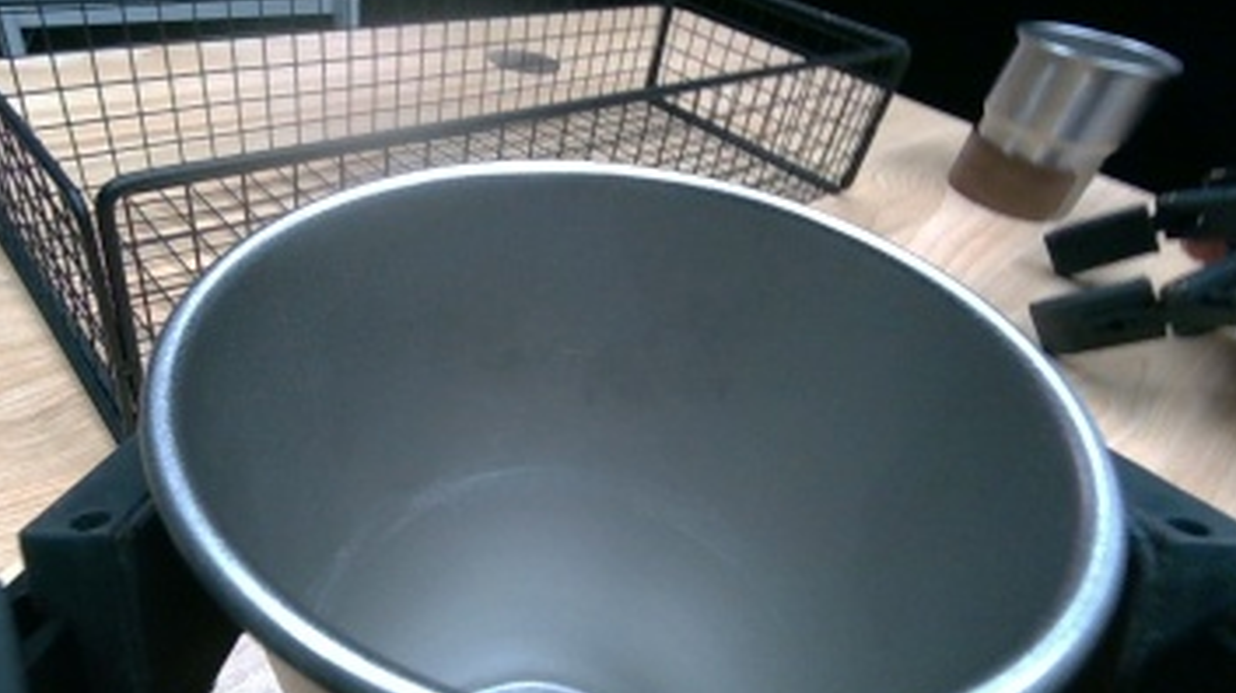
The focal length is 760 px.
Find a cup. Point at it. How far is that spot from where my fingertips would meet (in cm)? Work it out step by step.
Where the fingertips would meet: at (576, 422), depth: about 11.4 cm
Cup: at (628, 477), depth: about 12.6 cm
Ahead = object depth - fingertip depth = 12.6 - 11.4 = 1.2 cm
Right of the fingertips: about 1.0 cm
Down from the fingertips: about 1.0 cm
Total distance = sqrt(ahead^2 + right^2 + down^2) = sqrt(1.2^2 + 1.0^2 + 1.0^2) = 1.9 cm
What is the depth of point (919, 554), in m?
0.084
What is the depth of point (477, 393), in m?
0.117
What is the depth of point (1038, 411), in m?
0.074
